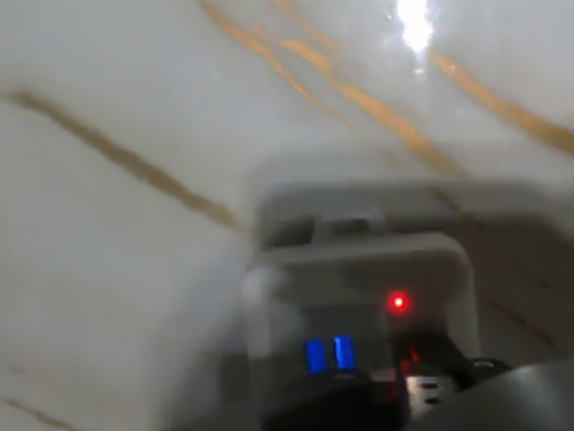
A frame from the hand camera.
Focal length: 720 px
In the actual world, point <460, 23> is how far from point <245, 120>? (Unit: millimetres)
74
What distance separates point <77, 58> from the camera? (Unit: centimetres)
23.3
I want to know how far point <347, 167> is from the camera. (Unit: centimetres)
23.4
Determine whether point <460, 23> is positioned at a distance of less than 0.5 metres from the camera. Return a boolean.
true
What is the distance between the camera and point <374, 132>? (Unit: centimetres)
23.1
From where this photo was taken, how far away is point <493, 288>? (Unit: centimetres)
23.8
